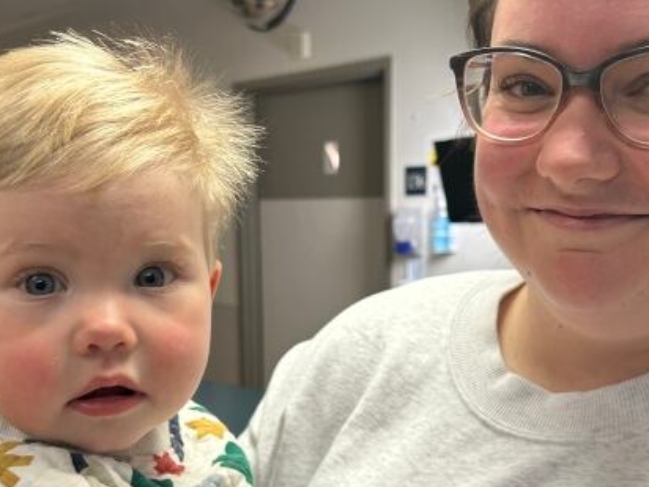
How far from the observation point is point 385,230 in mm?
5043

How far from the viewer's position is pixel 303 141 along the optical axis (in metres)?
5.63

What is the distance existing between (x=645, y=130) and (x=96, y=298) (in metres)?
0.49

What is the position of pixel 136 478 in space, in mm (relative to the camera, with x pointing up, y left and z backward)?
(-213, 171, -762)

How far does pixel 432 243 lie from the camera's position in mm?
4726

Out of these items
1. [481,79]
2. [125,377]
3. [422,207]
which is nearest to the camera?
[125,377]

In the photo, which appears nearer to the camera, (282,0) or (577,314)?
(577,314)

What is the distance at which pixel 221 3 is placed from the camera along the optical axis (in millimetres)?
5872

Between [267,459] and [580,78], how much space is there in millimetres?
612

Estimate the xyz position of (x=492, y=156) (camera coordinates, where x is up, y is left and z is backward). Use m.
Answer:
(0.08, -0.16, -0.84)

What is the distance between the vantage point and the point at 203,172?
0.81 metres

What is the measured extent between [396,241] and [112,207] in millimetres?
4136

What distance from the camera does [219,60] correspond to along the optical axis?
5941 mm

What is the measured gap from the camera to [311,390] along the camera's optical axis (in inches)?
42.9

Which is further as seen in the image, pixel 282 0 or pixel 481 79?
pixel 282 0

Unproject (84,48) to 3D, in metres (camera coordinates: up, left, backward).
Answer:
(0.19, 0.24, -0.86)

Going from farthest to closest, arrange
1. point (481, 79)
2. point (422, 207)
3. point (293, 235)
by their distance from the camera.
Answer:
point (293, 235) → point (422, 207) → point (481, 79)

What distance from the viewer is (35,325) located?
0.71 metres

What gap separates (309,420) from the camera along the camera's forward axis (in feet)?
3.53

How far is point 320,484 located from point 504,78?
1.64ft

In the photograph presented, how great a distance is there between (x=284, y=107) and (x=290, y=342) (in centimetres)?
156

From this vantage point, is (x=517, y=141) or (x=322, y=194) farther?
(x=322, y=194)

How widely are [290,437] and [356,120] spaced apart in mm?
4350
